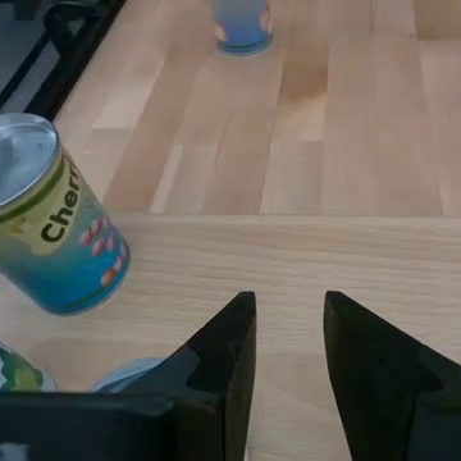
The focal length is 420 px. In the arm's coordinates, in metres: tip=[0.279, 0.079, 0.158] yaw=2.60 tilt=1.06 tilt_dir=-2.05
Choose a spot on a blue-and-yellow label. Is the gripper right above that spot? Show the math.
Blue-and-yellow label: at (30, 211)
Going straight down, the gripper lands at: (300, 431)
Gap right in the picture ≈ -0.112 m
Gap up in the picture ≈ 0.070 m
Picture right, in the arm's axes = (cos(yaw), sin(yaw)) = (cos(2.60), sin(2.60)) = (-0.857, 0.516)
Picture up, in the arm's axes = (-sin(yaw), cos(yaw)) = (-0.516, -0.857)
Move = gap right × picture right + gap up × picture up = -0.112 × (-0.857, 0.516) + 0.070 × (-0.516, -0.857) = (0.060, -0.118) m
New position = tip + move = (0.279, 0.079) + (0.060, -0.118) = (0.339, -0.039) m
Distance to move = √(0.060² + (-0.118)²) = 0.132 m
Lined up (within 0.02 m)? 0.132 ≥ 0.02, so no
